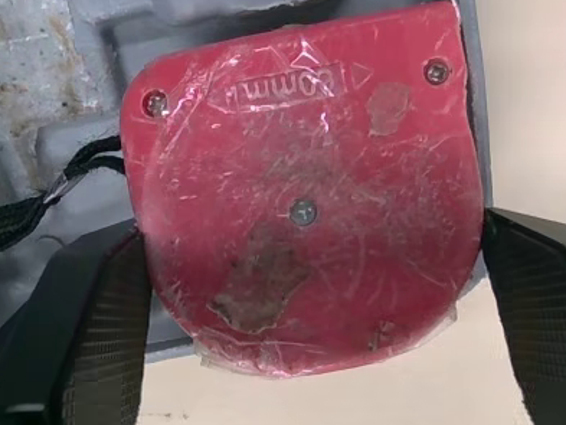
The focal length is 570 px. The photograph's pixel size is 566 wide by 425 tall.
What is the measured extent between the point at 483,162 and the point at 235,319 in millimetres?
55

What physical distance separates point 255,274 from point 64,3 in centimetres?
6.9

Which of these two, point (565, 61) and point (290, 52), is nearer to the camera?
point (290, 52)

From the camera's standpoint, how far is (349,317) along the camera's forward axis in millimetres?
96

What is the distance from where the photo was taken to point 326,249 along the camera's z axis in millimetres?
95

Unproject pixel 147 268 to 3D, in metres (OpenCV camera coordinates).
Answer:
(-0.023, 0.010, 0.097)

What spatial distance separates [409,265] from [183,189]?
40mm

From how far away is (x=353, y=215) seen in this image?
0.308 feet

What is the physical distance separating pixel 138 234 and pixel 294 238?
26mm

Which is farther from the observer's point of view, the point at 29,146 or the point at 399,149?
the point at 29,146

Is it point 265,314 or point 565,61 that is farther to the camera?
point 565,61

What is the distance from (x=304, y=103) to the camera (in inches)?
3.57

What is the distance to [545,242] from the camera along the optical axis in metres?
0.085

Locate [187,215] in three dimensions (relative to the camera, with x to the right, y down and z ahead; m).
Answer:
(-0.016, 0.000, 0.094)

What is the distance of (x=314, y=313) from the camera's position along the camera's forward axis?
9.6cm

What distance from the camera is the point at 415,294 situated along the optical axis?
9.6cm

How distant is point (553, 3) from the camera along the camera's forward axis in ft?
0.400

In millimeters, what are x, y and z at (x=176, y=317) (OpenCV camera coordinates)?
(-18, 18, 98)

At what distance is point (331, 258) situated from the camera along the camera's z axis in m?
0.095

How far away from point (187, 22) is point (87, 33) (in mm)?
23

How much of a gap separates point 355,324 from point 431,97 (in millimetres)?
40
